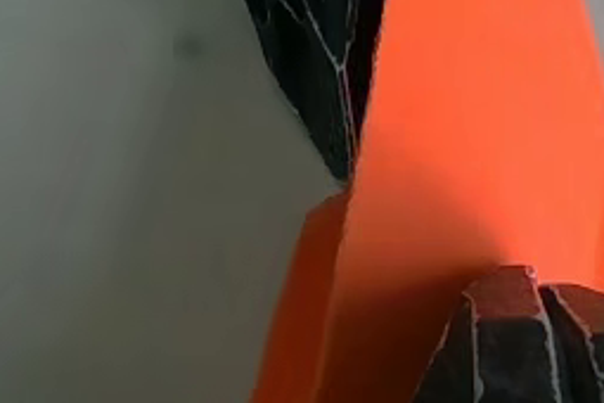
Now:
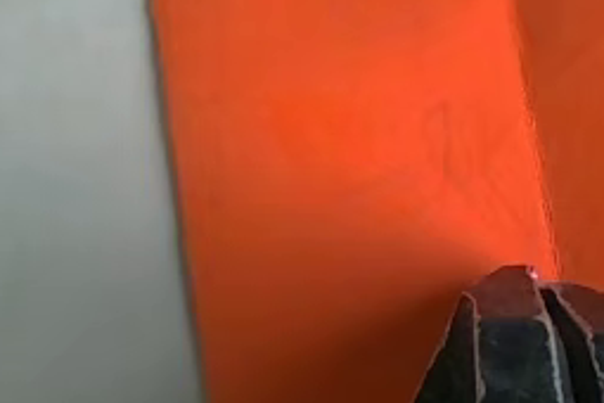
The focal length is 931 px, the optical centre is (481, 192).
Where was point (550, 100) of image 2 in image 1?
hidden
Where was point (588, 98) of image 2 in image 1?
hidden
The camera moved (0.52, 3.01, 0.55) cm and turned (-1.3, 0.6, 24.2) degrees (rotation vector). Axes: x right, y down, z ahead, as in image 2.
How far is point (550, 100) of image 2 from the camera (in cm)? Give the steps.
Match in image 1: hidden, so can't triangulate
Depth ≈ 12.0 cm
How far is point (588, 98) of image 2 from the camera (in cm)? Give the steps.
Match in image 1: hidden, so can't triangulate
Depth ≈ 12.0 cm
